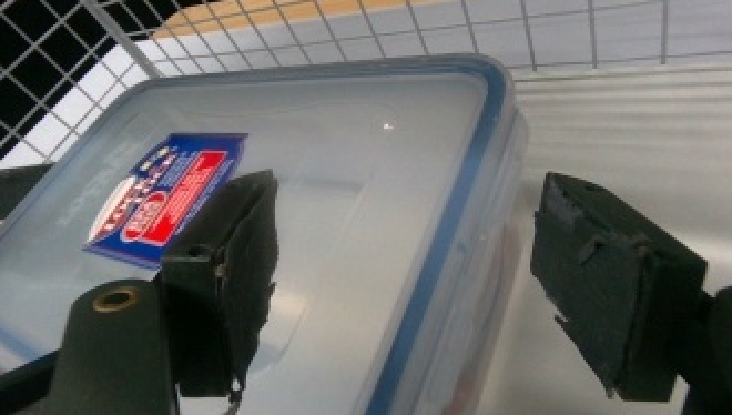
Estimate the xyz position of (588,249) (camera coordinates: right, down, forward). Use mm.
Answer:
(36, 7, 78)

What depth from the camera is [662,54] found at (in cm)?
19.8

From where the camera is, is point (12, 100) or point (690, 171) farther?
point (12, 100)

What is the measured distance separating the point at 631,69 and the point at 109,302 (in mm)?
214

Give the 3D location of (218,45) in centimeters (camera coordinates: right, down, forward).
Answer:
(-12.8, -14.1, 41.0)

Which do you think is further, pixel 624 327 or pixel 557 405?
pixel 557 405

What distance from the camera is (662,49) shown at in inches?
7.72

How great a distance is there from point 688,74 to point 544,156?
6.4cm

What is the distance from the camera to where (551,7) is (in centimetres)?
25.5

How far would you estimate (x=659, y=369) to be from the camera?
0.067 m

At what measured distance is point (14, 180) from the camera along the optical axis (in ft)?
0.708

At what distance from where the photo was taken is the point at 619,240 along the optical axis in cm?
7.1

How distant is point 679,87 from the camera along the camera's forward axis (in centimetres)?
18.6

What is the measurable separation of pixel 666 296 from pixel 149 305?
68mm

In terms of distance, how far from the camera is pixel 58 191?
0.197 m

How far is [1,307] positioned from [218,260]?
15.2 cm

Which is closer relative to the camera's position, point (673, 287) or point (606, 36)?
point (673, 287)

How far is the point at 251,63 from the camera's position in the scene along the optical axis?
37.0 cm

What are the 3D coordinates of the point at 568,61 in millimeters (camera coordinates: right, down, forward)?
(95, -69, 224)

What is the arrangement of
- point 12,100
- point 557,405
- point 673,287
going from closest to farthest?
point 673,287 < point 557,405 < point 12,100

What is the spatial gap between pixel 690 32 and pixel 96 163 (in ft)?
0.858

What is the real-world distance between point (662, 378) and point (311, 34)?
335mm

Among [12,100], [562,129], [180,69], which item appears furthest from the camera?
[12,100]
